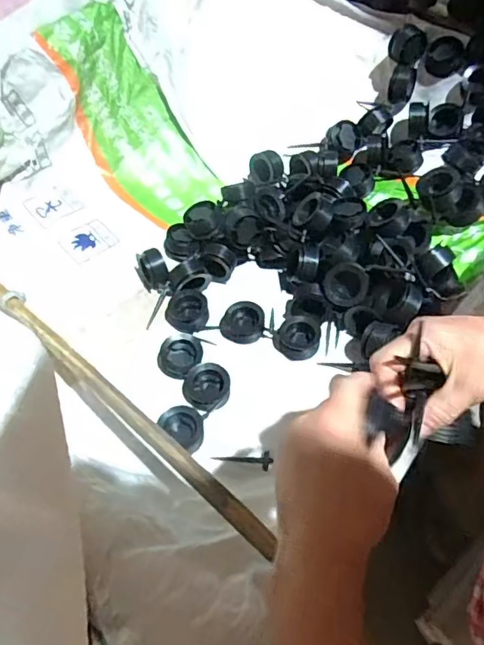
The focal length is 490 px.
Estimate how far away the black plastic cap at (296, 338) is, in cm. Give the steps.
Edge pixels: (272, 338), (320, 338)
Actual size: about 6.8 cm
Apparent size = 320 - 272 = 48 px
Depth = focal length * actual size / apparent size = 490 * 6.8 / 48 = 69.4 cm
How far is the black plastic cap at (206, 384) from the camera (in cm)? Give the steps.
Edge pixels: (206, 362), (206, 412)
Actual size: about 6.6 cm
Apparent size = 412 - 362 = 50 px
Depth = focal length * actual size / apparent size = 490 * 6.6 / 50 = 64.7 cm
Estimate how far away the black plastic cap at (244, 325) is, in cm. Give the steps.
Edge pixels: (219, 325), (264, 325)
Actual size: about 6.6 cm
Apparent size = 264 - 219 = 45 px
Depth = focal length * actual size / apparent size = 490 * 6.6 / 45 = 71.9 cm
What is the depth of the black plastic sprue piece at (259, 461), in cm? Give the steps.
Edge pixels: (212, 459), (269, 453)
Actual size: about 7.1 cm
Apparent size = sqrt((269 - 212)^2 + (459 - 453)^2) = 57 px
Depth = focal length * actual size / apparent size = 490 * 7.1 / 57 = 61.0 cm
